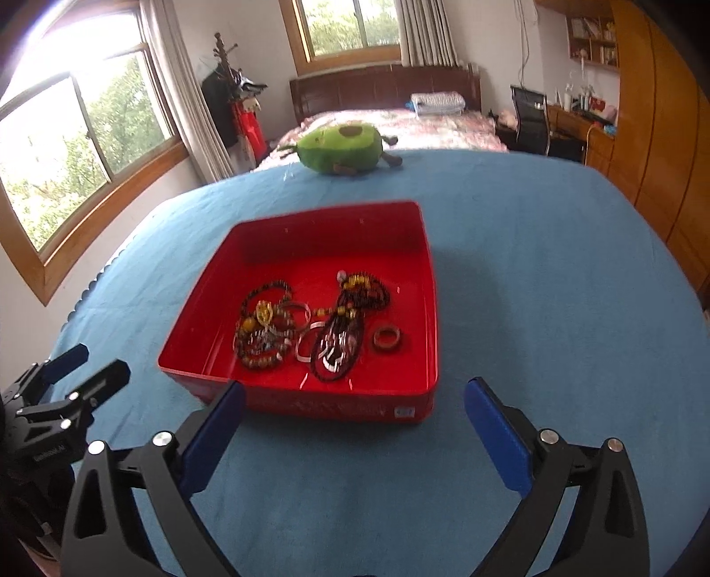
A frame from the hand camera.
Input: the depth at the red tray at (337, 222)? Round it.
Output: Approximately 0.33 m.
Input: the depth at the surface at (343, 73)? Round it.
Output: Approximately 1.88 m.
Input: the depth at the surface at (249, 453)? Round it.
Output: Approximately 0.21 m.
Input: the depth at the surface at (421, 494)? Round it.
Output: Approximately 0.17 m.
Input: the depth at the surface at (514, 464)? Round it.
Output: Approximately 0.06 m.
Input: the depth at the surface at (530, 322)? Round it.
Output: Approximately 0.24 m.
